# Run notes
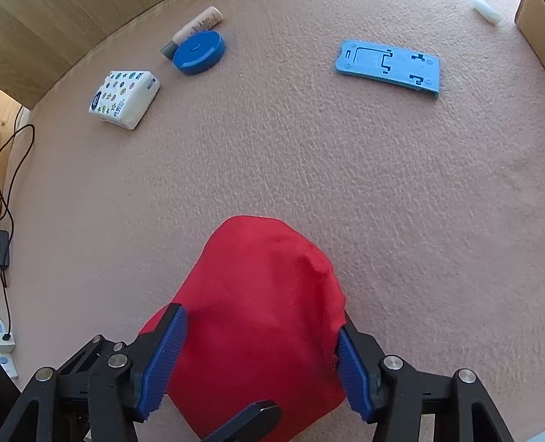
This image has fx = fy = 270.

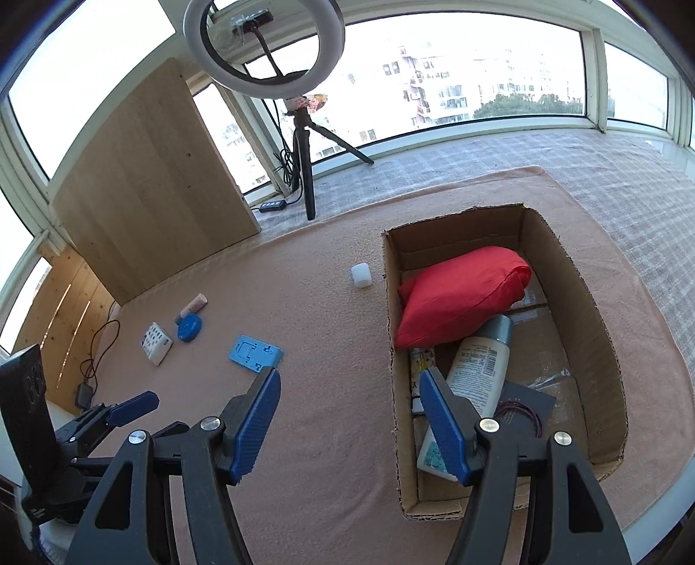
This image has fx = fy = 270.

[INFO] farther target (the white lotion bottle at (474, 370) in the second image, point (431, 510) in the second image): The white lotion bottle at (474, 370) in the second image
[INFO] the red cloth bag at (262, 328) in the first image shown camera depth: 9.8 cm
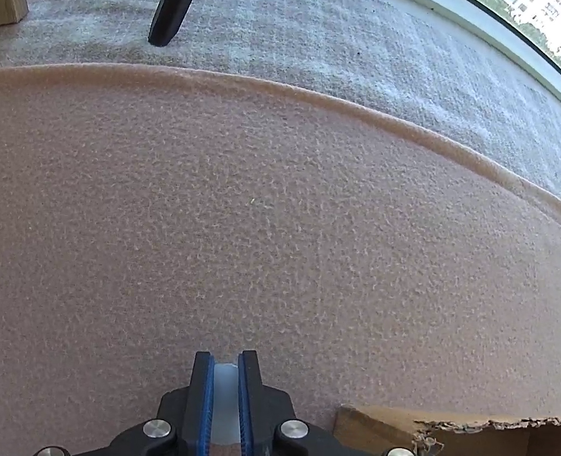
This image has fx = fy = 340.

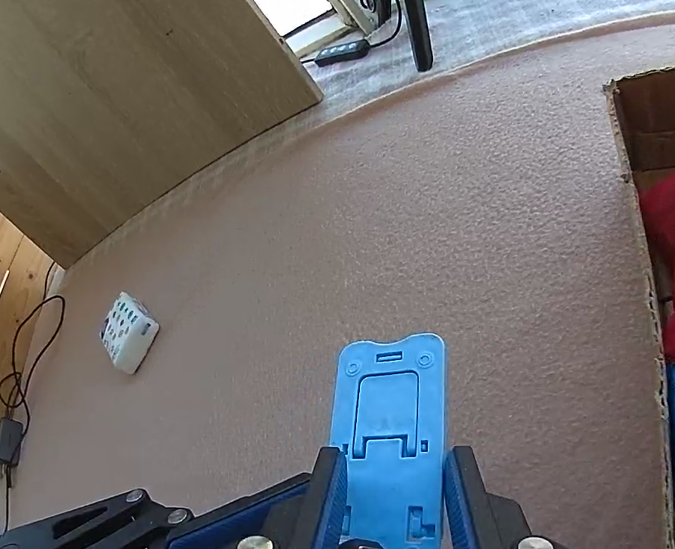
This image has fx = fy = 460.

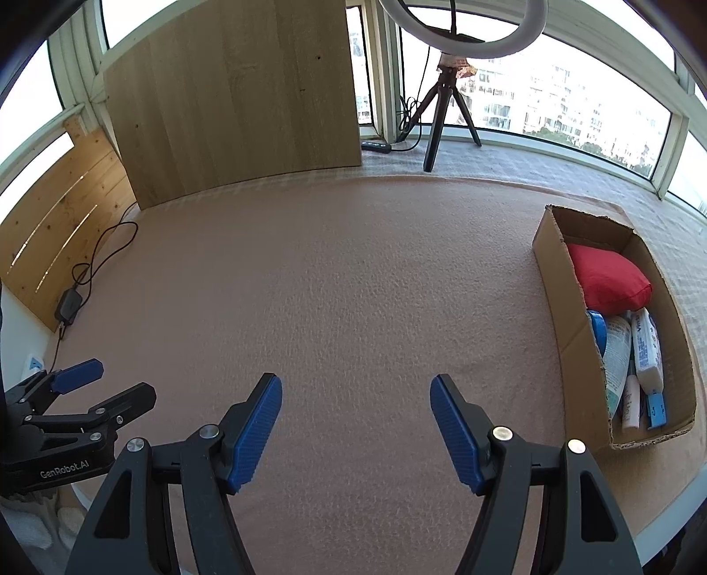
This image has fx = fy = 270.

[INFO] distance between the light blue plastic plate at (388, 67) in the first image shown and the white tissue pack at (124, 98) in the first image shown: 21.3 cm
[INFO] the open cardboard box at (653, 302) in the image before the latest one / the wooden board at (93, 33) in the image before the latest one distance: 51.9 cm
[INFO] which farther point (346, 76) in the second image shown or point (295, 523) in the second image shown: Point (346, 76) in the second image shown
